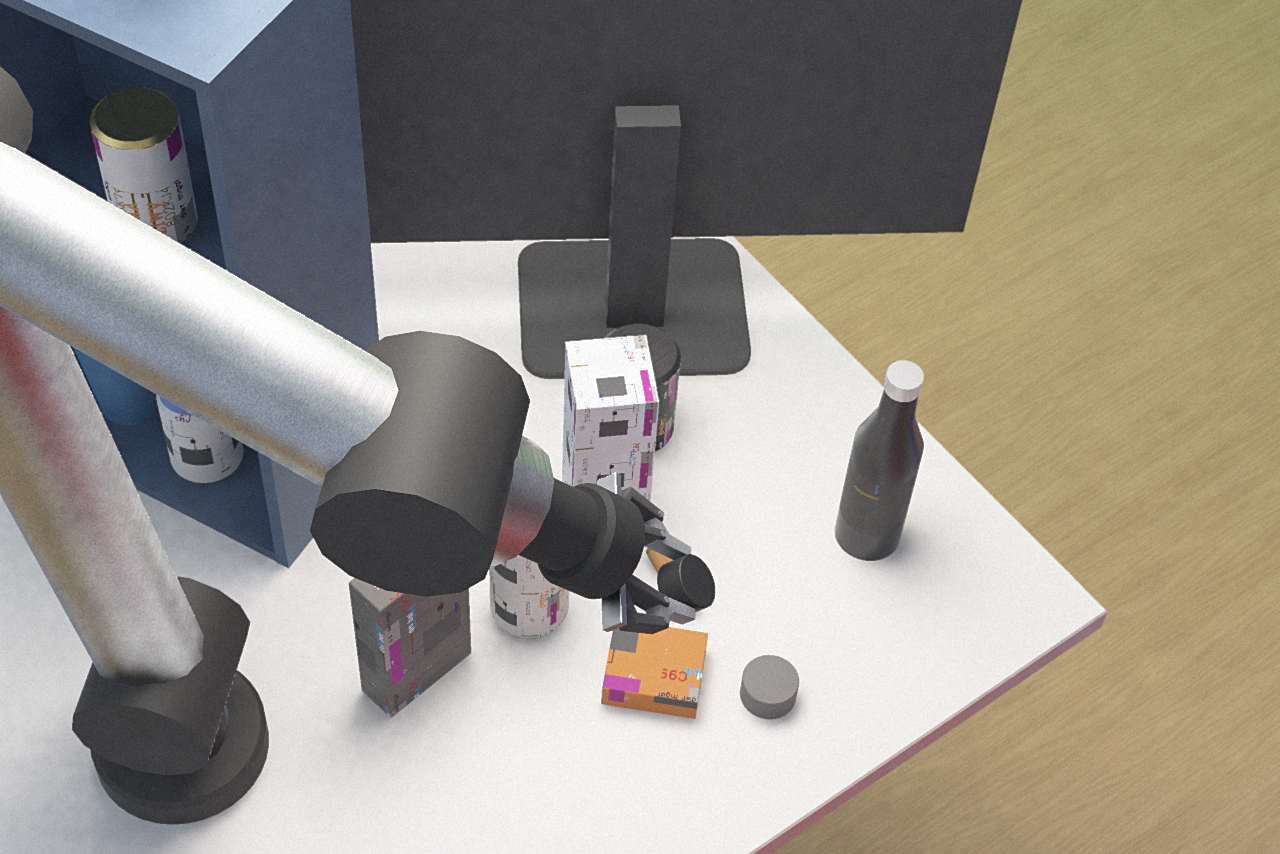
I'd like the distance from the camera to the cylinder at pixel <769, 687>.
Approx. 1.73 m
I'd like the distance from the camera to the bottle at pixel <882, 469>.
Approx. 1.74 m
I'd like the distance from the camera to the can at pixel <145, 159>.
Approx. 1.55 m
